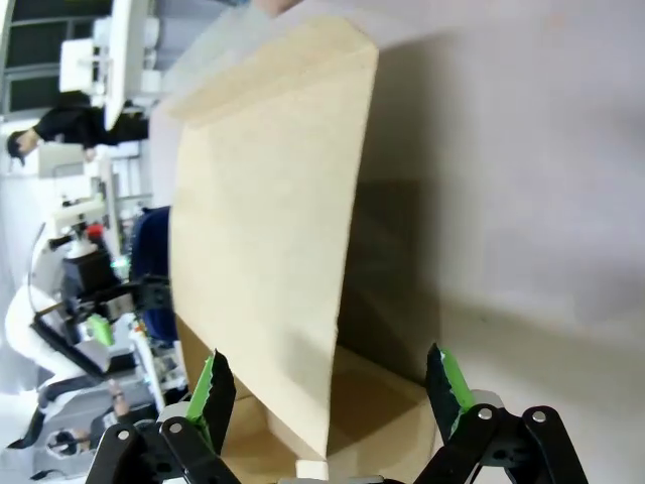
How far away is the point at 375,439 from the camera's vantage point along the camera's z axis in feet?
0.561

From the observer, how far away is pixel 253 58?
0.180 m

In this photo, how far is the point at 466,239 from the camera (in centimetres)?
17.5

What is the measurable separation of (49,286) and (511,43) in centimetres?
49.4

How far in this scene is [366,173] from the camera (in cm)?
22.5

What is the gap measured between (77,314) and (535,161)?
1.401 feet

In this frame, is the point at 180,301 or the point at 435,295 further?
the point at 180,301

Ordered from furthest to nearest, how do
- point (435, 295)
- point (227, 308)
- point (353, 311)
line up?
point (353, 311) → point (227, 308) → point (435, 295)

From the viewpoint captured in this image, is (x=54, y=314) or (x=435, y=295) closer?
(x=435, y=295)

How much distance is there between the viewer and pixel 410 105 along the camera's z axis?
18.8cm

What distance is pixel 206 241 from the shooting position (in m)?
0.259

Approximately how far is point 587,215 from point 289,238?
0.134m

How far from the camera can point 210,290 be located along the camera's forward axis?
25.5cm

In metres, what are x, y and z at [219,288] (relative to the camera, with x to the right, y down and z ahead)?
(-0.070, 0.026, 0.242)

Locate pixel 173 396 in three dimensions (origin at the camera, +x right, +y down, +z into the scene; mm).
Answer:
(-984, 963, 2157)

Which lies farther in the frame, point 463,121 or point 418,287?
point 418,287

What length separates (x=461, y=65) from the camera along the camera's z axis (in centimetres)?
15.7

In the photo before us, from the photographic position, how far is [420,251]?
201 millimetres

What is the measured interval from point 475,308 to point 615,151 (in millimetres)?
104

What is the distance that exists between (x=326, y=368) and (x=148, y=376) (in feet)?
7.960

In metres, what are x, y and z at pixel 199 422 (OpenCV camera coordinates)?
(-0.039, 0.054, 0.102)

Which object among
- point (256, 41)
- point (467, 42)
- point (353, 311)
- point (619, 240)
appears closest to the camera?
point (619, 240)
